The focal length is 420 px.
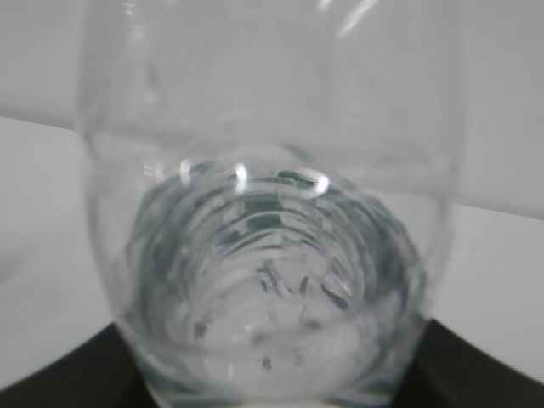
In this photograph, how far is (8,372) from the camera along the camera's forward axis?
0.273 metres

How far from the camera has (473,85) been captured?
0.431 meters

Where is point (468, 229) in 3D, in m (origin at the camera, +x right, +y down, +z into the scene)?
(0.200, 0.043, 0.433)

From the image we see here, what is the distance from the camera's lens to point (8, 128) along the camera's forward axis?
2.228 ft

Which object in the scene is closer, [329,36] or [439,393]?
[439,393]

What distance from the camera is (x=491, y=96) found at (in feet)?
1.410

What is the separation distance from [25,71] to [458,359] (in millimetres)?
718

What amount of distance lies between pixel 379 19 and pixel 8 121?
62.7 centimetres

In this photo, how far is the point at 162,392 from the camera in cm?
8.5

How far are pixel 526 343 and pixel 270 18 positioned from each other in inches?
13.76

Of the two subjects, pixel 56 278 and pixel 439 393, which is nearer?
pixel 439 393

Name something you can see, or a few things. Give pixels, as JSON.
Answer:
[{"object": "bottle", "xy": [272, 212]}]

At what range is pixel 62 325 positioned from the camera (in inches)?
12.28

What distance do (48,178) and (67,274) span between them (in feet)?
0.696

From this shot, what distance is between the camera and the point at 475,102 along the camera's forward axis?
1.438ft

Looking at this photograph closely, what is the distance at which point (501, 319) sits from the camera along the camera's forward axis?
0.322 metres

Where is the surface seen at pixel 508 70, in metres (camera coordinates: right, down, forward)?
(0.229, -0.116, 0.412)

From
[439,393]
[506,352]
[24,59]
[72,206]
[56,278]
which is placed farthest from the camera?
[24,59]
